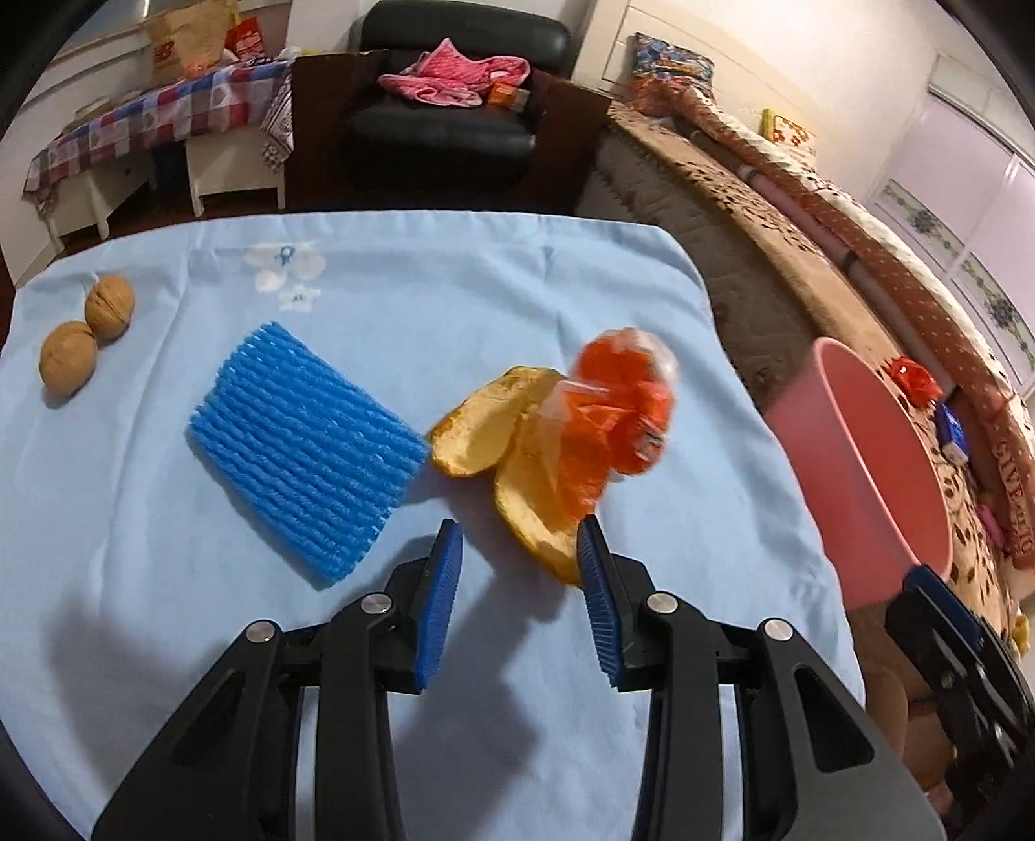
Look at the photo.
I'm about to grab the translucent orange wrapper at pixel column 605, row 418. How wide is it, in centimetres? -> Around 5.6 centimetres across.
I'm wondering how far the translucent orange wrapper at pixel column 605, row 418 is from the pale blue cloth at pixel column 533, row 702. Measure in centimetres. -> It's about 9.5 centimetres.
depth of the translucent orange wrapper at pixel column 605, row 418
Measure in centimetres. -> It's about 12.2 centimetres away.
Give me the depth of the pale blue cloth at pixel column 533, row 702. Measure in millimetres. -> That's 105 millimetres.
